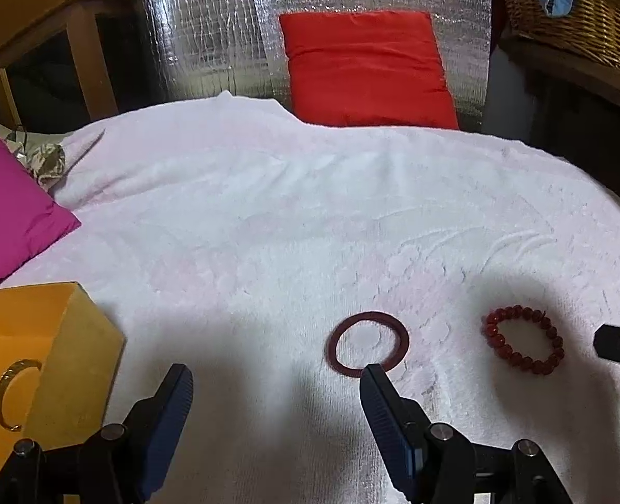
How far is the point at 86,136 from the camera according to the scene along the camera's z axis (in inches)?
17.68

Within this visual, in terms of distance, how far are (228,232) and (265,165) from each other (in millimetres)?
175

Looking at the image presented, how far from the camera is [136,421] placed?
0.230 feet

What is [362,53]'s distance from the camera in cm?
65.8

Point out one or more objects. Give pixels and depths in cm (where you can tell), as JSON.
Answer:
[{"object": "gold bangle", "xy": [14, 393]}, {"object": "red cushion", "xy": [367, 69], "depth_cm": 65.2}, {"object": "silver foil panel", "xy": [212, 19], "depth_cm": 69.5}, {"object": "dark red bangle", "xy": [367, 344]}, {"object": "pale pink blanket", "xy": [274, 222], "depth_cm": 30.7}, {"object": "wicker basket", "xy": [586, 19]}]

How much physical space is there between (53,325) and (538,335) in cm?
36.5

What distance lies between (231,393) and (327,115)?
2.023 ft

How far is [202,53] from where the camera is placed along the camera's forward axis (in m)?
0.762

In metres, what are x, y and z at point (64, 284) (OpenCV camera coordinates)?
(-0.148, 0.016, 0.150)

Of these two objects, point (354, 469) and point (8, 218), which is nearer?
point (354, 469)

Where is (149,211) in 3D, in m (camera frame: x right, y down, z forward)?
(-0.201, -0.056, 0.365)

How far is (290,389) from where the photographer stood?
0.174m

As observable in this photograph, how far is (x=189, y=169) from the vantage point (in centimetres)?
44.0

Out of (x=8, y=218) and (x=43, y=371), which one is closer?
(x=43, y=371)

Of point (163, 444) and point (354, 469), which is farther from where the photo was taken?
point (354, 469)

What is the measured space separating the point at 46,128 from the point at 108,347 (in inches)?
34.69

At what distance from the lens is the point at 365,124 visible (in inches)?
25.48

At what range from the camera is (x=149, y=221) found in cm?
33.9
